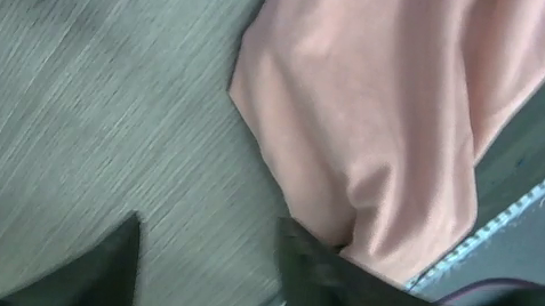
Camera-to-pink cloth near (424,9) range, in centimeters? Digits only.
21.3

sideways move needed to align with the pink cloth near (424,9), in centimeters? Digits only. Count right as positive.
10.0

